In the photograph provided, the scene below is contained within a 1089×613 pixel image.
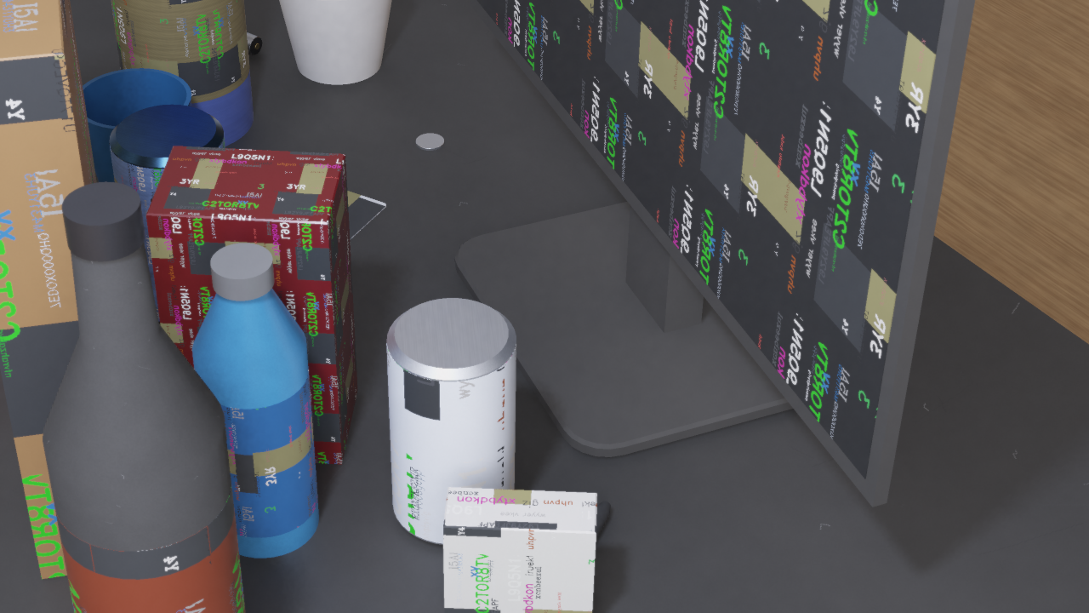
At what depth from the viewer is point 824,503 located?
3.462 feet

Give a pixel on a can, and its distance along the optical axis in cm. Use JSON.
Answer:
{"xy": [449, 407], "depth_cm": 95.9}

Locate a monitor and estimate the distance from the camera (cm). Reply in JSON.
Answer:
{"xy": [738, 200], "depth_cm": 99.4}

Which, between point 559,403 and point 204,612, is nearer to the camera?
point 204,612

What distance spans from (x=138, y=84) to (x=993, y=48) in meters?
1.891

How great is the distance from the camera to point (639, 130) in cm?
109.5

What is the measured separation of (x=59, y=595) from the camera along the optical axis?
98.9 cm

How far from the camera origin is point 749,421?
1.108 meters

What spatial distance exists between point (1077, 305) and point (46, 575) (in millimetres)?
1670

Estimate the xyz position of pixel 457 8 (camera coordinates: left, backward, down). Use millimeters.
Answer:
(68, -1490, -231)

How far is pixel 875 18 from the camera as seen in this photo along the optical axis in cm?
82.6

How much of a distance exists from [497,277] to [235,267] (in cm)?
29.8

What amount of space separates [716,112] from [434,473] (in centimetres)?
23.7

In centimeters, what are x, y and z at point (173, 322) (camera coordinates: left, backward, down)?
(19.7, -101.6, 0.8)

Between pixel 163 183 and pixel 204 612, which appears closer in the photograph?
pixel 204 612

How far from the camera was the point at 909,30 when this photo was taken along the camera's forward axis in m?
0.803

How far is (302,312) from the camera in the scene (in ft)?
3.304

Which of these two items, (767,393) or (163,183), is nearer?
(163,183)

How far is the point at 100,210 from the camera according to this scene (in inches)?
29.12
